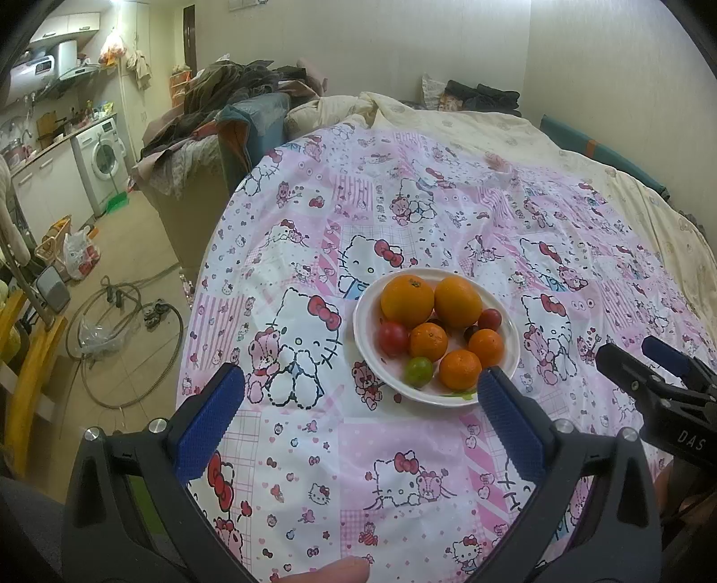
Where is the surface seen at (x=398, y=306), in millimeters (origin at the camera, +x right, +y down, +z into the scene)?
(42, 20, 299)

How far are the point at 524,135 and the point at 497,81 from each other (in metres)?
0.673

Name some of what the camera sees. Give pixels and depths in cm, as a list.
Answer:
- white plate (365, 329): 29.4 cm
- green fruit (418, 370): 25.4 cm
- pink bedspread (403, 215): 48.8 cm

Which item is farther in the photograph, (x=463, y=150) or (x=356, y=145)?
(x=463, y=150)

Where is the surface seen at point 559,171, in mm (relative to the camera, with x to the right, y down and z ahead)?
(767, -445, 785)

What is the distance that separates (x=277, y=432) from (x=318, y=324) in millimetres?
121

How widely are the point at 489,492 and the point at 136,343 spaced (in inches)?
45.43

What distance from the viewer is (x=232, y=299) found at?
1.101 feet

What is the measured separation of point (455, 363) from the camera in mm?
255

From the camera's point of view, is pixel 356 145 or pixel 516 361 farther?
pixel 356 145

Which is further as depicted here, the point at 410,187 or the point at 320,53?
the point at 320,53

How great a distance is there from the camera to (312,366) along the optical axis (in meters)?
0.260

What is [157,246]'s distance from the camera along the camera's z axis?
3.913ft

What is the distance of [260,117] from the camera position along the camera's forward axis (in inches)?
16.05

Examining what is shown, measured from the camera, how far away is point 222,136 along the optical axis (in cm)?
38.1

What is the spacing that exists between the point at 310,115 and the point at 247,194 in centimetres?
50.5

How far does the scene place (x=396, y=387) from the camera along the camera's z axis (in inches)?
9.35

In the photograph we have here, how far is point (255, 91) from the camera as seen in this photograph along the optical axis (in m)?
0.619
